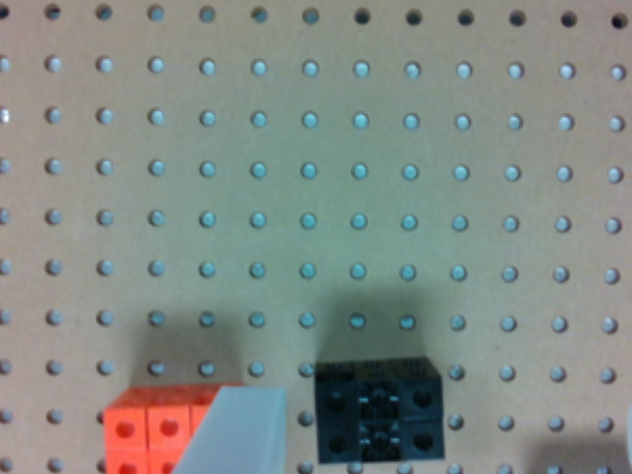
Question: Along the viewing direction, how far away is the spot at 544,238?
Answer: 316 millimeters

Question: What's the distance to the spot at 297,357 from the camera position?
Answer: 319 millimeters

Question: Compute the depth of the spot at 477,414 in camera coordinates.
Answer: 319 millimeters

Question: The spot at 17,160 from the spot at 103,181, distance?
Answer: 43 millimeters

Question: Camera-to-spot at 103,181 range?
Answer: 318 millimeters

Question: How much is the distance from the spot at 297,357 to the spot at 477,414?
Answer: 93 millimeters

